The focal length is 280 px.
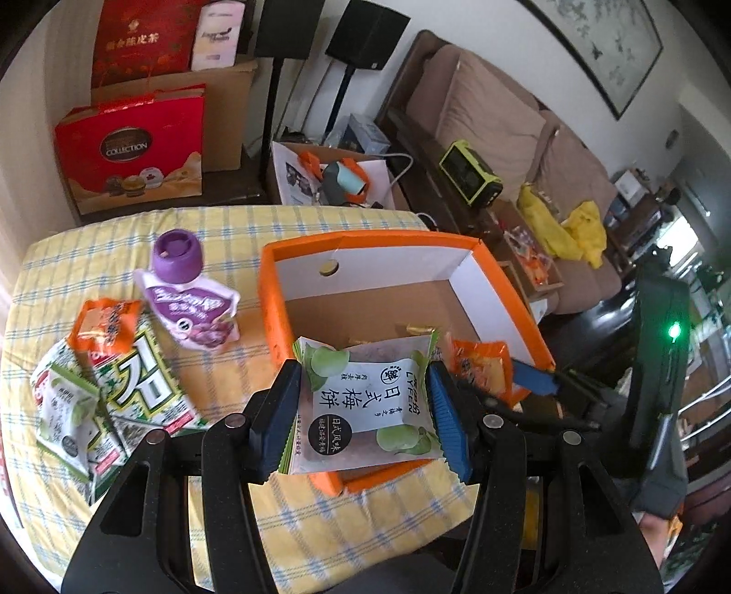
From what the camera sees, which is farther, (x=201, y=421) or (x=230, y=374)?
(x=230, y=374)

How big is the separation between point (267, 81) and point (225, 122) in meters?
0.34

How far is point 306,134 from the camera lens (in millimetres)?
901

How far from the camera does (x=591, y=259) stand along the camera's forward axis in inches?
47.49

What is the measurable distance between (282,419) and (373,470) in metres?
0.09

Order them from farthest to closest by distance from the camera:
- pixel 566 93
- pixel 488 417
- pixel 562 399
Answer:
pixel 566 93 > pixel 562 399 > pixel 488 417

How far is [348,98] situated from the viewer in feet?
2.83

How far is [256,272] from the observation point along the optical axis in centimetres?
27.0

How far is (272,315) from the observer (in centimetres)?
18.4

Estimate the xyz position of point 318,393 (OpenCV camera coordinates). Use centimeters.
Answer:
(-1.8, 3.9, 10.7)

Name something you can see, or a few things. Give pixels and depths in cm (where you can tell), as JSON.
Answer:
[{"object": "sofa", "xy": [503, 128], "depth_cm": 76.8}, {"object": "orange box", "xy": [270, 302], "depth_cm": 18.4}, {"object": "purple pouch", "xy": [192, 302], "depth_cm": 16.2}, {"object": "orange packet", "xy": [103, 322]}, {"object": "yellow checked tablecloth", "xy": [92, 247]}]

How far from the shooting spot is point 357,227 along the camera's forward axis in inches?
14.02

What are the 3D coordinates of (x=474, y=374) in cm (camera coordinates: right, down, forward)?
(7.4, 5.3, 17.4)

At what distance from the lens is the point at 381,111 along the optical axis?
0.90 meters

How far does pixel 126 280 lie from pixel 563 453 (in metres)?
0.33

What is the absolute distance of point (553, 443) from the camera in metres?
0.06

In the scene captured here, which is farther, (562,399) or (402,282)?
(402,282)

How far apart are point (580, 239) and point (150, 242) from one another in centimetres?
173.5
